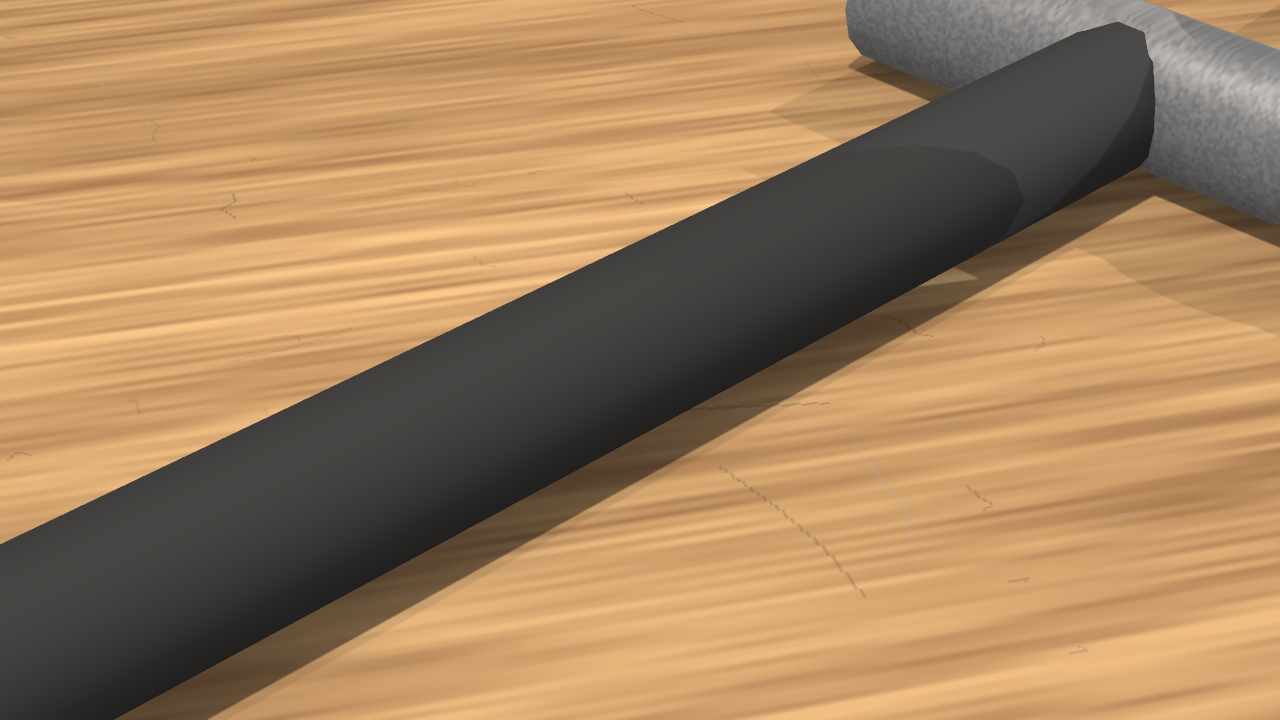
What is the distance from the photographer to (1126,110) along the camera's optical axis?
0.426 meters

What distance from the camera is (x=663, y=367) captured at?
1.187 ft

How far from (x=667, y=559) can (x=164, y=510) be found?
2.80 inches

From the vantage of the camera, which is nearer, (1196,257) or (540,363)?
(540,363)

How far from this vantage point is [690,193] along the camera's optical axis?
0.440 meters

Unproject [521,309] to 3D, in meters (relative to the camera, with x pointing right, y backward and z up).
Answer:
(-0.016, -0.357, 0.007)

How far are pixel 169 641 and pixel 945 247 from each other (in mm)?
145

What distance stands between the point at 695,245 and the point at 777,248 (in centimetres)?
1.3

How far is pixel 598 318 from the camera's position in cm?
35.8

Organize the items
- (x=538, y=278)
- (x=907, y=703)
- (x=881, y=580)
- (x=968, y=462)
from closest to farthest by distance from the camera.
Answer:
(x=907, y=703) < (x=881, y=580) < (x=968, y=462) < (x=538, y=278)

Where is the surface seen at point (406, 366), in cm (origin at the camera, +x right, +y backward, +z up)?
(-3.1, -34.4, -0.1)

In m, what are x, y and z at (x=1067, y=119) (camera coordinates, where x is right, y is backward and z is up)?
(0.068, -0.417, 0.038)

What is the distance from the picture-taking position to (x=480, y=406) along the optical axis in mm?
342

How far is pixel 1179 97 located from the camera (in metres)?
0.428

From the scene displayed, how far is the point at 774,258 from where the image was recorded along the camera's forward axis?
376 mm

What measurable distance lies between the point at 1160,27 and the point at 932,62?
0.145 ft

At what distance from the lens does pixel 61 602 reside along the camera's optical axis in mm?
304

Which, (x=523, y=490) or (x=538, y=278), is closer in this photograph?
(x=523, y=490)

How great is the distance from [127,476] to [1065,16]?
179 millimetres

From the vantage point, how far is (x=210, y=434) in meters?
0.376

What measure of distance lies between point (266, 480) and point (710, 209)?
0.300 ft

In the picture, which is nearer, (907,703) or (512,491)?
(907,703)

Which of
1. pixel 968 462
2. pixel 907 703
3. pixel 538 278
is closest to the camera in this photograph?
pixel 907 703
